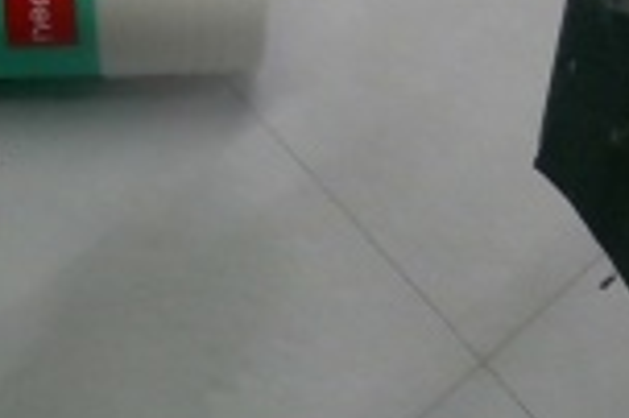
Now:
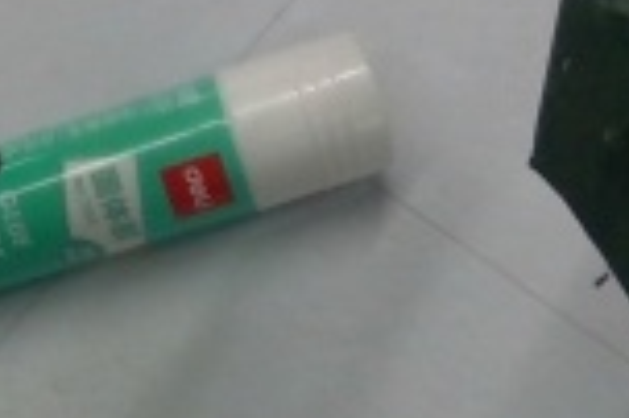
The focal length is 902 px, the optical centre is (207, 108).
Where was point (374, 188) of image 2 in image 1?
[234, 94]
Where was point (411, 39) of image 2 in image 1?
out of view
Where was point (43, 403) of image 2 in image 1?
out of view
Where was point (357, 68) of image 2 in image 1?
out of view
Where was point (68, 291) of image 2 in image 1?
out of view
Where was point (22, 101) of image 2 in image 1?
out of view
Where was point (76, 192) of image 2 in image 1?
out of view
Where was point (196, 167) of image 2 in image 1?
out of view
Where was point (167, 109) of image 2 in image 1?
out of view
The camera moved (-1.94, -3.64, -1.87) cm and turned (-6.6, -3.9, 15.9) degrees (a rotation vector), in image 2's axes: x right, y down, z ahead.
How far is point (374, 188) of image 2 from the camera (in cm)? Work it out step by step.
In image 1: (234, 94)
Lens distortion: small
Corrected for the turn = (234, 94) rotated by (6.6, 3.9, -15.9) degrees = (276, -25)
Shift in y = -25 − 188 = -213 px
Pixels from centre = -25 − 108 = -133 px
Depth = (focal length × move down − pixels from centre × move ahead) / shift = (902 × (-3.64) − (-133) × (-1.87)) / (-213) = (-3283.28 − 248.71) / (-213) = -3531.99 / (-213) = 16.6 cm
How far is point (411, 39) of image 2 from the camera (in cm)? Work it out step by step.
In image 1: out of view, so can't triangulate
Estimated depth ≈ 17.9 cm
